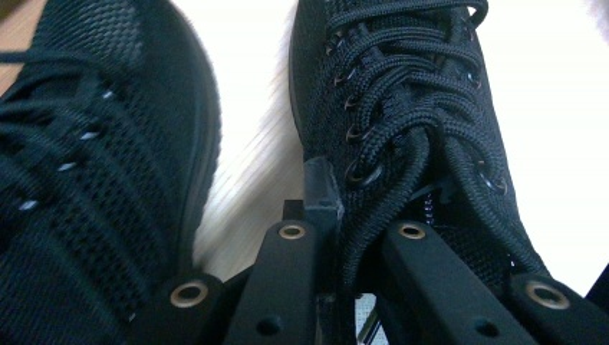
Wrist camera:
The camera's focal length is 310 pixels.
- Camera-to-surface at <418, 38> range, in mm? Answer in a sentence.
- By my estimate, the surface at <418, 38> is 114 mm from the camera.
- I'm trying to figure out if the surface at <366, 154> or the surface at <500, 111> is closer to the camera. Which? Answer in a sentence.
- Depth-wise, of the surface at <366, 154> and the surface at <500, 111>, the nearer is the surface at <366, 154>.
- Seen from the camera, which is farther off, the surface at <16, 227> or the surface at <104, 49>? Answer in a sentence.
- Of the surface at <16, 227> and the surface at <104, 49>, the camera is farther from the surface at <104, 49>.
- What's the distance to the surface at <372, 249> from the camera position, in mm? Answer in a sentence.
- From the viewpoint of this photo, the surface at <372, 249> is 82 mm away.
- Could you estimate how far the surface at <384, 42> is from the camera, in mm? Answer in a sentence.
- The distance from the camera to the surface at <384, 42> is 113 mm.
